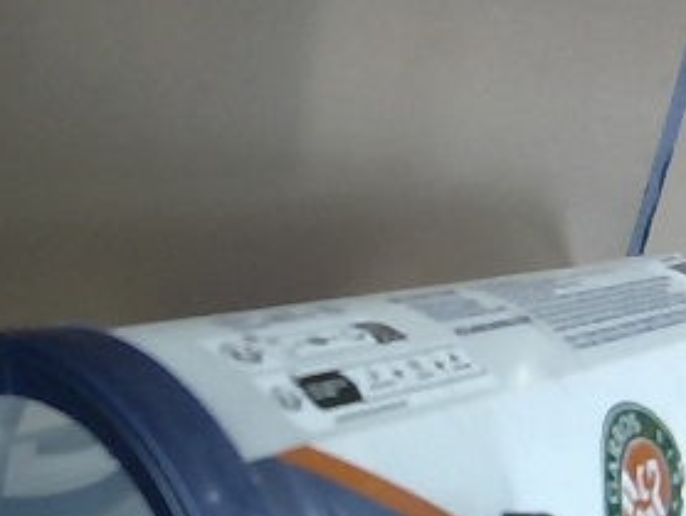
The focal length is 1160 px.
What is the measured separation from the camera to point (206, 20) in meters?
0.185

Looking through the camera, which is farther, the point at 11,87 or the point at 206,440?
the point at 11,87

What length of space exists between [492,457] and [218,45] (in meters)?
0.080

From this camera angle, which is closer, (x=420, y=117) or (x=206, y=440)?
(x=206, y=440)

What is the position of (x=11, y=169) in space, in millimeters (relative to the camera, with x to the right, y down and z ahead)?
(-48, -13, 166)

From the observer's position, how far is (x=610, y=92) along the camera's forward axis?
294 mm

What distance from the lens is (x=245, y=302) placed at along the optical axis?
8.46 inches

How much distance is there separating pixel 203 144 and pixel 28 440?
0.058 m

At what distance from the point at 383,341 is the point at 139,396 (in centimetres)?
4.4

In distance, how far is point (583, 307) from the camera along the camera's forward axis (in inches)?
8.22

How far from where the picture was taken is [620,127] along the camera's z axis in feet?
0.997

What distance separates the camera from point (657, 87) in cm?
31.2

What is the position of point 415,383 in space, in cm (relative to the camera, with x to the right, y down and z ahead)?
(1.0, 1.7, 16.0)

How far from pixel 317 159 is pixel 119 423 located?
0.099 meters

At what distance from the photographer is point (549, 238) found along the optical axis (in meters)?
0.295

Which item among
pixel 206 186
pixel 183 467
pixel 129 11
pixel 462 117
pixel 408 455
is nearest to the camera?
pixel 183 467

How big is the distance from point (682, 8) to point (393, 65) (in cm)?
11.7

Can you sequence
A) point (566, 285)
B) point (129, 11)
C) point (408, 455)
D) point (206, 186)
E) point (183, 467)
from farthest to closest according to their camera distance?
point (566, 285) → point (206, 186) → point (129, 11) → point (408, 455) → point (183, 467)

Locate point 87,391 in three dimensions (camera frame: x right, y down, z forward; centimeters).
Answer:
(-2.9, 1.5, 13.0)

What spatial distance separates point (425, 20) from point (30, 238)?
9.5 cm

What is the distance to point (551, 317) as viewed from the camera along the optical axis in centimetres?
19.9

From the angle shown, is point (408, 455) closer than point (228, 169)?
Yes

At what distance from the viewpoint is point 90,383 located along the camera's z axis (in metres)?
0.130
